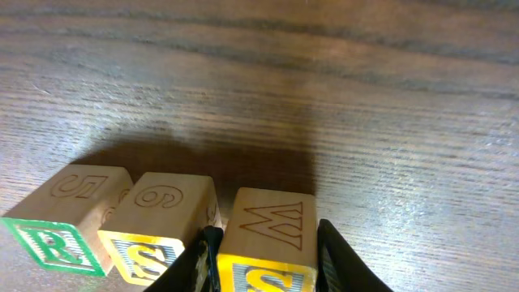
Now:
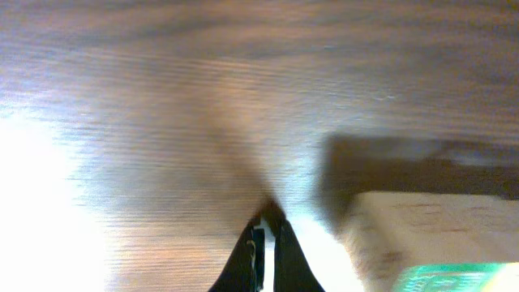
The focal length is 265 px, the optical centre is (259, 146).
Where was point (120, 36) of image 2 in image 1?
out of view
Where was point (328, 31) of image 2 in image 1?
out of view
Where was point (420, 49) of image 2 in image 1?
[44, 48]
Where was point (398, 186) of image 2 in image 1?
[111, 163]
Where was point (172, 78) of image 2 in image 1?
out of view
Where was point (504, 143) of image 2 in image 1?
[183, 131]
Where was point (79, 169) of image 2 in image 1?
out of view
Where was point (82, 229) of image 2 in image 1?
out of view
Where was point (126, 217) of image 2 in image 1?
out of view
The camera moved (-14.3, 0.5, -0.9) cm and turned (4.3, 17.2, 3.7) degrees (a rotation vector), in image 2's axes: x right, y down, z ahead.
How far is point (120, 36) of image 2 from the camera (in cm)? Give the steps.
In image 1: out of view, so can't triangulate
Depth by eye ~ 6.2 cm
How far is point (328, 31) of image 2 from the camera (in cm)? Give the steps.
In image 1: out of view, so can't triangulate
Depth by eye ~ 6.8 cm
